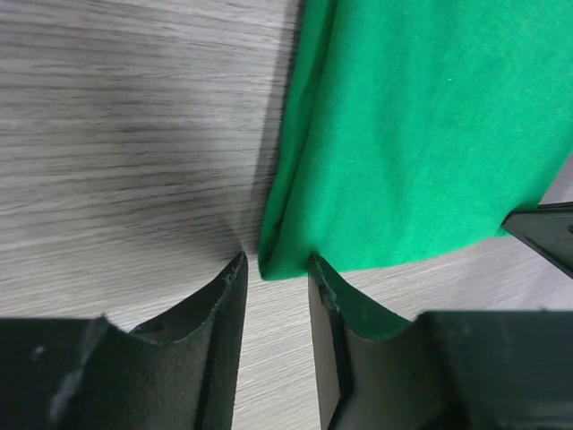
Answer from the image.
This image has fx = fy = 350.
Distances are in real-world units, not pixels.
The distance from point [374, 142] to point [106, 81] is 4 inches.
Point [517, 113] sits 7 inches from the camera.
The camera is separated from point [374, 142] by 5 inches.
